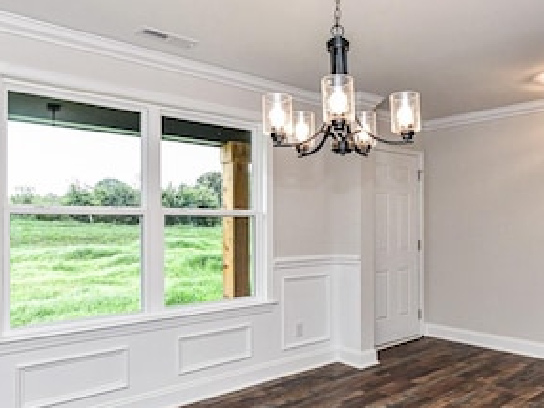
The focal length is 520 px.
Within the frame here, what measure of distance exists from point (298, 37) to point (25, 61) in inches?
63.4

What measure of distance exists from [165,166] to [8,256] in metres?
1.13

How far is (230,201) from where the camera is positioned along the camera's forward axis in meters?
4.25

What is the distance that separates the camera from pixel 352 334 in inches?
182

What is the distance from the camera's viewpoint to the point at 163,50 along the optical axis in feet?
12.1

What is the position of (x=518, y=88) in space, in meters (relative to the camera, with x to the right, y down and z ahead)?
(2.11, -0.98, 4.18)

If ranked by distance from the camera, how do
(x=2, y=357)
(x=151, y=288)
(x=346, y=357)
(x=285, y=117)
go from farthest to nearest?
(x=346, y=357)
(x=151, y=288)
(x=2, y=357)
(x=285, y=117)

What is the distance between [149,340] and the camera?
3.69 meters

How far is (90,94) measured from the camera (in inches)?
139

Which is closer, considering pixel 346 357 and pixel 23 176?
pixel 23 176

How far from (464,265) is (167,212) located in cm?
312

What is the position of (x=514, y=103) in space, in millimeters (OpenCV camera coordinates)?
(2323, -950, 4680)

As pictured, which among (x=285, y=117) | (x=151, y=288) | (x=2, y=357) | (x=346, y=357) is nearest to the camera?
(x=285, y=117)

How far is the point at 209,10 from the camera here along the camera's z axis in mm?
2984

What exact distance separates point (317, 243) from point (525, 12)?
8.51 feet

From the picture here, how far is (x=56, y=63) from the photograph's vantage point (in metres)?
3.40

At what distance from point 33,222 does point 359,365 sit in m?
2.81

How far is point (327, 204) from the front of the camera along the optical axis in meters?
4.76

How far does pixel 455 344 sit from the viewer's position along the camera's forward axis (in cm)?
515

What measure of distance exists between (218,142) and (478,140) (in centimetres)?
268

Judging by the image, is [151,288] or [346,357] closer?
[151,288]

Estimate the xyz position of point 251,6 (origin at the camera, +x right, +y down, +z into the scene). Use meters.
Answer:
(-0.09, -1.06, 2.89)

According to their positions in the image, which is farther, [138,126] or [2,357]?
[138,126]
